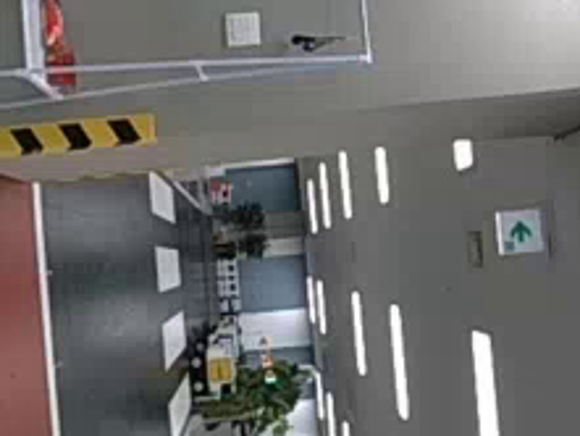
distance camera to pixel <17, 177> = 258 cm.
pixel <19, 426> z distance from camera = 241 cm.
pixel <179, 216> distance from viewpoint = 891 cm.
